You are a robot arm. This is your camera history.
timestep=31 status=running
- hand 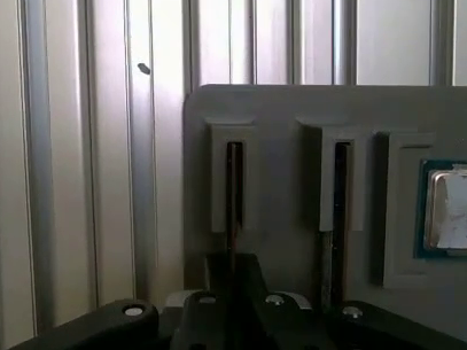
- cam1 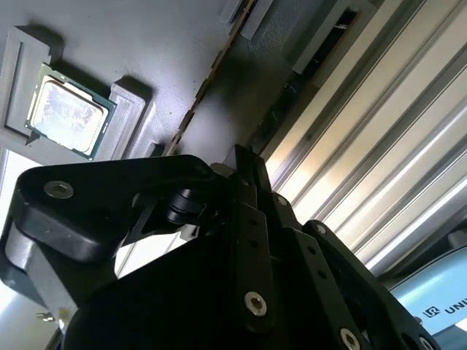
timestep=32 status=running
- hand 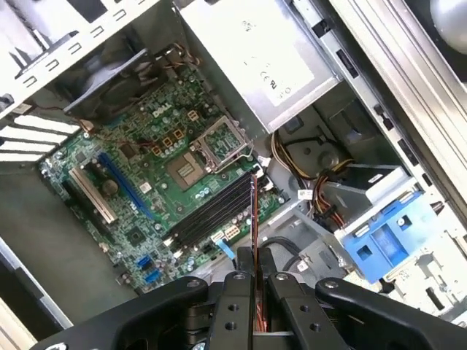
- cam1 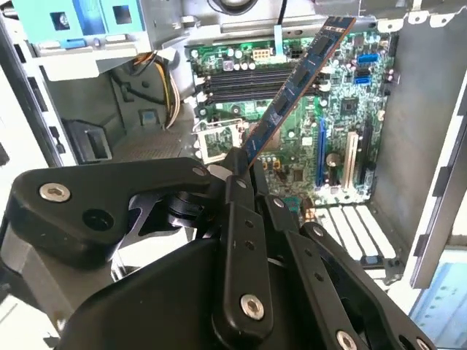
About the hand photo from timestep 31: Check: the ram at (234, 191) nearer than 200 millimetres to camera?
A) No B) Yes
B)
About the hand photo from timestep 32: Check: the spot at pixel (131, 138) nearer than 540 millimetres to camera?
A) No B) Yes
B)
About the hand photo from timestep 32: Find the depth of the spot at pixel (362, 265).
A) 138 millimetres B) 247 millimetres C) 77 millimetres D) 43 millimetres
B)
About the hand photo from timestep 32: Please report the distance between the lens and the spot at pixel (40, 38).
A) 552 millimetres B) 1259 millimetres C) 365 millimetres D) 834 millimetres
C)
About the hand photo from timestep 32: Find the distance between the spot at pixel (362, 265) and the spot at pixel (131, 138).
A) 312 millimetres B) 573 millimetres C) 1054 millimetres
A)
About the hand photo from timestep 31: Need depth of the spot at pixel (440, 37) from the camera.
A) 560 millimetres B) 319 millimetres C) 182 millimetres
C)
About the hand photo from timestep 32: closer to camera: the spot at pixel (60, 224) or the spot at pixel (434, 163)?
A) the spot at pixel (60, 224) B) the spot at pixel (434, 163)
B)
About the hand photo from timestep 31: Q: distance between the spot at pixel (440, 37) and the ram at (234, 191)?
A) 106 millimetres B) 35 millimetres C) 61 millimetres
A)
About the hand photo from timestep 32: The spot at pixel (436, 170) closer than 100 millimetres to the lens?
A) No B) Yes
A)
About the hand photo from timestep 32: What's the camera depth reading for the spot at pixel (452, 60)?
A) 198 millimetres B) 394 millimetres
B)
